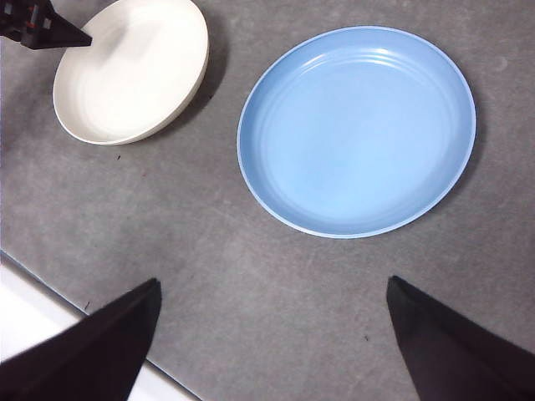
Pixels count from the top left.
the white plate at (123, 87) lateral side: Left.
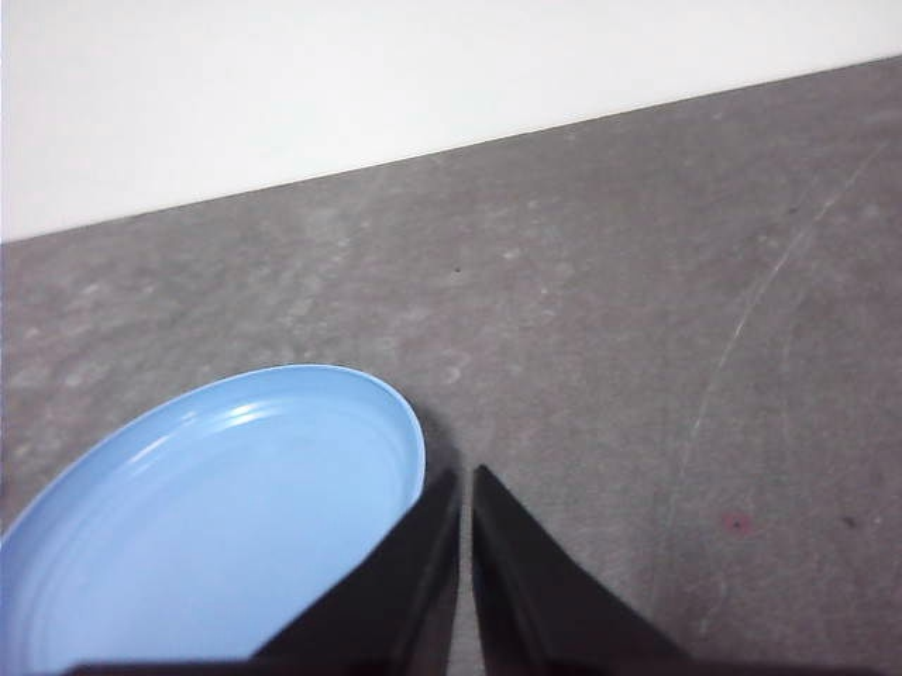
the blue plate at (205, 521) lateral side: Left.
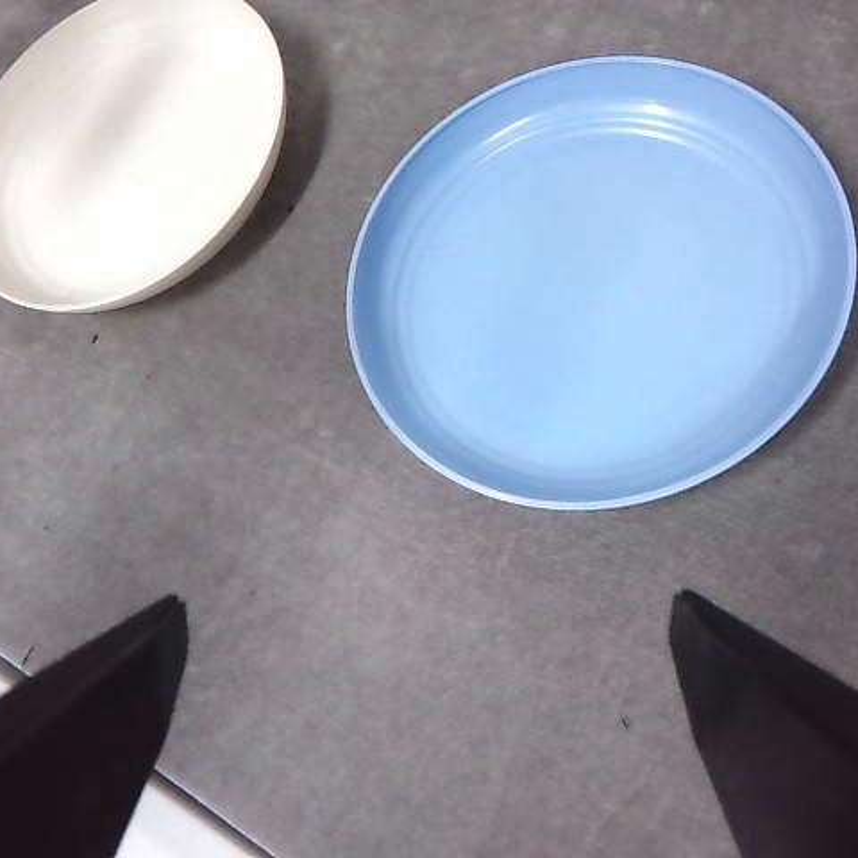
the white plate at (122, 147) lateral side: Left.
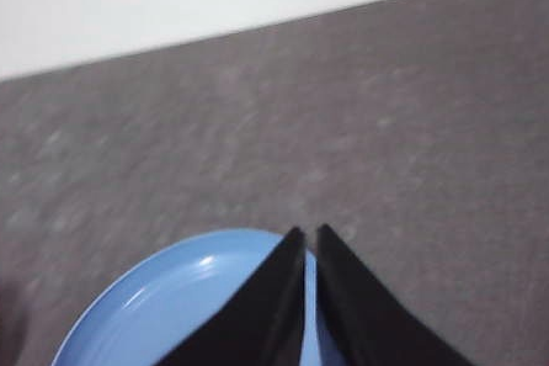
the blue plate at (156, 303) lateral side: Left.
